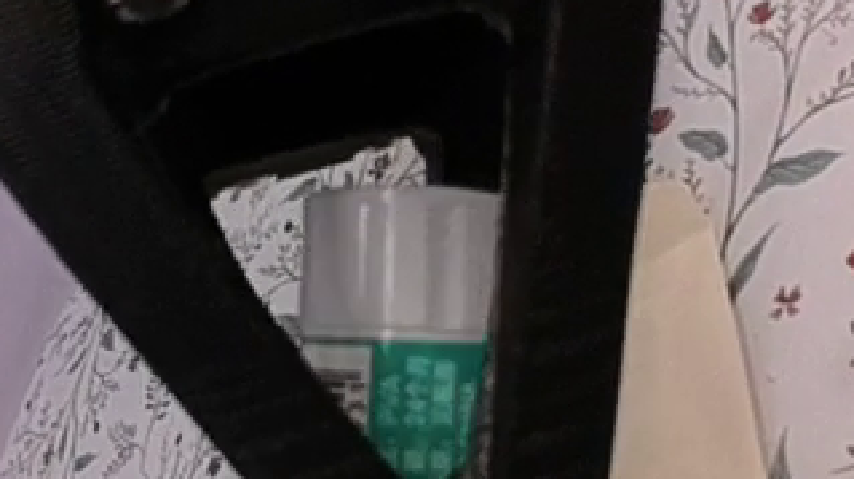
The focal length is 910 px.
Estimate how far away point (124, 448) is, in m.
0.504
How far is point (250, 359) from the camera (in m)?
0.067
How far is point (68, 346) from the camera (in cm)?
65.7
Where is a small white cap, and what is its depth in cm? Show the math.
Pixel: (400, 260)
Edge pixels: (400, 188), (400, 335)
Apparent size = 335 − 188 = 147 px
Actual size ≈ 1.3 cm
Depth = focal length × actual size / apparent size = 910 × 1.3 / 147 = 8.0 cm
